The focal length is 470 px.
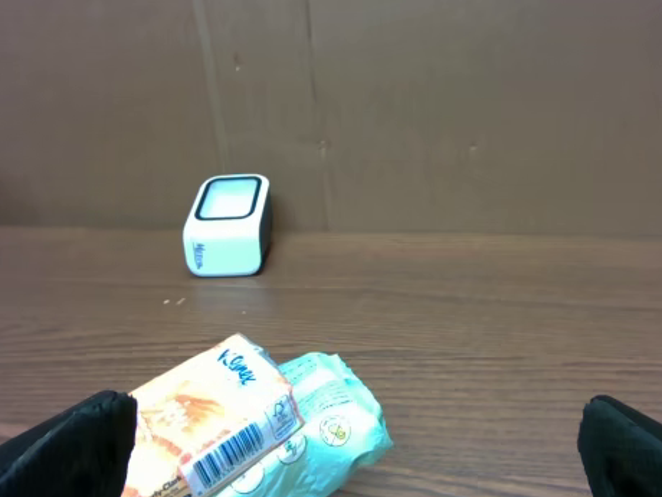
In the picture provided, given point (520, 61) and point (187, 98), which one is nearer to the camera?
point (520, 61)

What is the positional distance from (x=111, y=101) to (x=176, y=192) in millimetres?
148

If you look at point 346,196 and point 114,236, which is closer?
point 346,196

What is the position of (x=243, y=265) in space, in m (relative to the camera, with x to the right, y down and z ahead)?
(-0.100, 0.020, 0.546)

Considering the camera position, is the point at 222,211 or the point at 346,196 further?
the point at 346,196

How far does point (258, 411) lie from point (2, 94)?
0.746 meters

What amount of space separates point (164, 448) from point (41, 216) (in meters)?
0.746

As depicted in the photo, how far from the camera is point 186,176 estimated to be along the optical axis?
682 millimetres

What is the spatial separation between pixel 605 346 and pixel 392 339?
183mm

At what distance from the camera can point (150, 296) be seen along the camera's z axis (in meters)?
0.536

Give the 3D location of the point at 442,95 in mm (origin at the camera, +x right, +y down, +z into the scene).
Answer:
(134, -182, 549)

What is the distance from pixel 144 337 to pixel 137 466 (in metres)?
0.310

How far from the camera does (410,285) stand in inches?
19.94

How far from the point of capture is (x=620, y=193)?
54.6 cm

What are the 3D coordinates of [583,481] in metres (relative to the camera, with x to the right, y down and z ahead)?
(0.155, 0.143, 0.275)

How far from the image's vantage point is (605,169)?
21.22 inches

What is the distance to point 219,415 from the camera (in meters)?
0.180

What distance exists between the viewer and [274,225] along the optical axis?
68.1 centimetres

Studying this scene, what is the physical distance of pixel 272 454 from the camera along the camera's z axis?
181 millimetres

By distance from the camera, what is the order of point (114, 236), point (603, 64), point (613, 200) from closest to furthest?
1. point (603, 64)
2. point (613, 200)
3. point (114, 236)

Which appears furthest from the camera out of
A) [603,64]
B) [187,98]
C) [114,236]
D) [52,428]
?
[114,236]

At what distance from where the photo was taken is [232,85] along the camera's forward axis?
1.992ft

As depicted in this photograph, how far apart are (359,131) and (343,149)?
0.032 meters
